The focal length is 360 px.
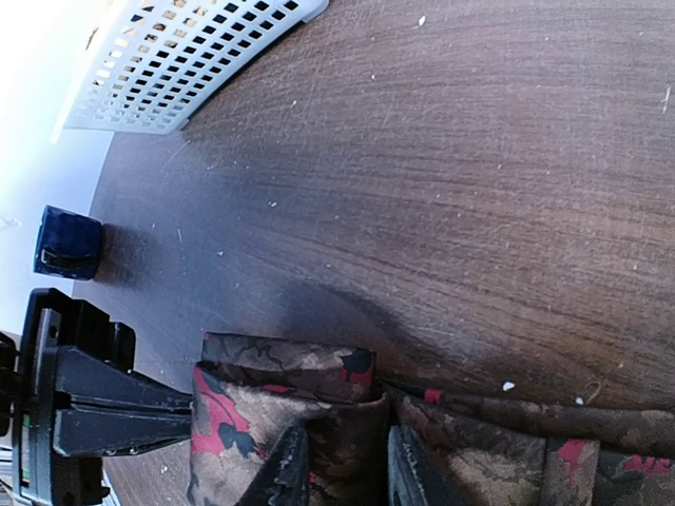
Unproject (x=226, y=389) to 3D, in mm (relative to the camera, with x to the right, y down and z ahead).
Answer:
(-35, 42, 100)

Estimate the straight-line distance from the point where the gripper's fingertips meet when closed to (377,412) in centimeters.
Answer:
1.2

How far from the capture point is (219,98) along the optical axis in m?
0.246

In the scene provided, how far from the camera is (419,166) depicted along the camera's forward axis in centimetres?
12.5

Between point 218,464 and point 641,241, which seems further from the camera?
point 218,464

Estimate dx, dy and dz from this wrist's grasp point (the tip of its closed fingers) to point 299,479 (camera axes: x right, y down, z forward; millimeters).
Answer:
(-12, -2, -21)

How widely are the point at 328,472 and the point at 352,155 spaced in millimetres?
118

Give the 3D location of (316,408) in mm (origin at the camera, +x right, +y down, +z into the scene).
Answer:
(-7, 42, 90)

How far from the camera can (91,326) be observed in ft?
0.498

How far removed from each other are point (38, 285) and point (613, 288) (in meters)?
0.745

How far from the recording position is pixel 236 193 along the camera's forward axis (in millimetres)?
197

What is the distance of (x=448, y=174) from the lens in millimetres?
117

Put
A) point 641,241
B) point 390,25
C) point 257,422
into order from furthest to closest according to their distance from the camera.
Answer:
point 390,25, point 257,422, point 641,241

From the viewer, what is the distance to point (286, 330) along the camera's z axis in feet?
0.490

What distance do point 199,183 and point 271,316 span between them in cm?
12.4

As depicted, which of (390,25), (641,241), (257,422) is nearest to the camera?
(641,241)

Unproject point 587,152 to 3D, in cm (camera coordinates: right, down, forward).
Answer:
(7.4, -3.0, 8.8)

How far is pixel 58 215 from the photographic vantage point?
1.123 ft

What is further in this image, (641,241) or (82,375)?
(82,375)

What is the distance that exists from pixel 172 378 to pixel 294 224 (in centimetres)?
14.0

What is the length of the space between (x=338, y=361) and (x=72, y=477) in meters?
0.128

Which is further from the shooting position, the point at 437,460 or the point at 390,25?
the point at 390,25

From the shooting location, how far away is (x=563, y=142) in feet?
0.305

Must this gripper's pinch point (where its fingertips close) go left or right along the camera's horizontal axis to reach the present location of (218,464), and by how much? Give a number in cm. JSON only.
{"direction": "left", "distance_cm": 4.2}

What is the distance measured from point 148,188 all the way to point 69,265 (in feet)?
0.542

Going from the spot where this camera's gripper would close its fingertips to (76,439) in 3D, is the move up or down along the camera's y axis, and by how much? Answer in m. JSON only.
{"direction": "down", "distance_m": 0.018}

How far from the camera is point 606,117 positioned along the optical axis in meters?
0.084
